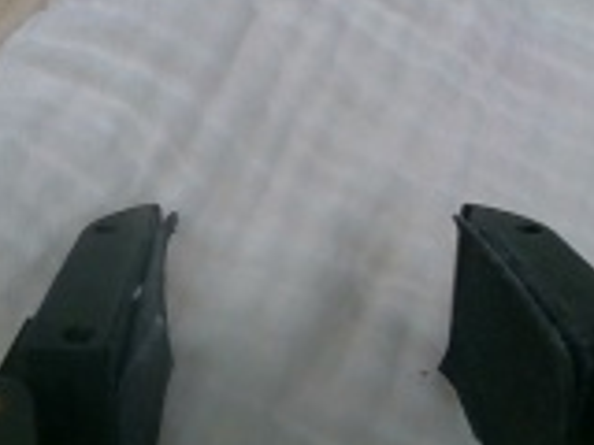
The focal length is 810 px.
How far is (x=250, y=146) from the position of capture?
0.378 feet

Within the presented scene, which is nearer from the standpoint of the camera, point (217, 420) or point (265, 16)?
point (217, 420)

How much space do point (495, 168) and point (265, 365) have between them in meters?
0.053

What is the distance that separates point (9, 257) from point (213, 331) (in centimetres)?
2.7

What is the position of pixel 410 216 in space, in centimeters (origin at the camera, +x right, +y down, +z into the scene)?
(1.6, -0.1, 11.7)

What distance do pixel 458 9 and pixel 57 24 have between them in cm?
7.2

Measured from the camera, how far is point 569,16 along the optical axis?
158 mm

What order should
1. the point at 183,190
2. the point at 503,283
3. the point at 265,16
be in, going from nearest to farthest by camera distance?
the point at 503,283 < the point at 183,190 < the point at 265,16

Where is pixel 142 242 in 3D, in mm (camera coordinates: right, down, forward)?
(-17, 2, 88)

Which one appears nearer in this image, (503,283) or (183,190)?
(503,283)

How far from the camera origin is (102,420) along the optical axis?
0.225 feet

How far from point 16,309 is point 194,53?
49 mm

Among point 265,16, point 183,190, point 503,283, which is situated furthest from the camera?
point 265,16

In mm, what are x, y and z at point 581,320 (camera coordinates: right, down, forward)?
(26, 9, 76)

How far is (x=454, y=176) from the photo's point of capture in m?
0.125

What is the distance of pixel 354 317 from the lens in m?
0.102

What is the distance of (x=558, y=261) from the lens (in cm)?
8.7

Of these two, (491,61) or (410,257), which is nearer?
(410,257)

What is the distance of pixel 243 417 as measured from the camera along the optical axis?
9.5 cm

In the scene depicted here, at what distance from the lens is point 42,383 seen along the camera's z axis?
0.069m

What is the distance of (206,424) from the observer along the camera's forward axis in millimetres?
94

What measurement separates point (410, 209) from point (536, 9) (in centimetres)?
6.3
